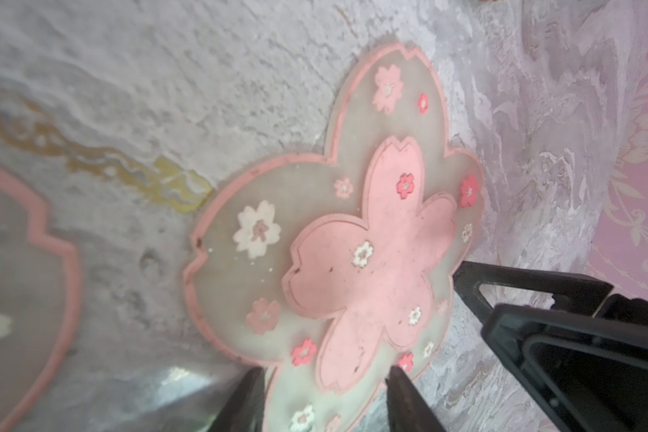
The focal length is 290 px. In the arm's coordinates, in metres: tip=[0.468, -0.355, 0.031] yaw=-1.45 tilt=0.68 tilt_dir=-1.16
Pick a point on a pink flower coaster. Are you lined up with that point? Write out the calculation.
Pink flower coaster: pixel (330, 241)
Going straight down, the gripper lands at: (297, 356)
Error right in the picture ≈ 0.014 m
Error up in the picture ≈ 0.039 m
Picture right, in the arm's axes = (cos(yaw), sin(yaw)) = (cos(-1.45), sin(-1.45)) = (0.121, -0.993)
Picture up, in the arm's axes = (-sin(yaw), cos(yaw)) = (0.993, 0.121)
Move = error right × picture right + error up × picture up = 0.014 × (0.121, -0.993) + 0.039 × (0.993, 0.121) = (0.040, -0.009) m
New position = tip + move = (0.468, -0.355) + (0.040, -0.009) = (0.508, -0.364) m
Distance to move = √(0.040² + (-0.009)²) = 0.041 m
Lined up (within 0.02 m)? 0.041 ≥ 0.02, so no
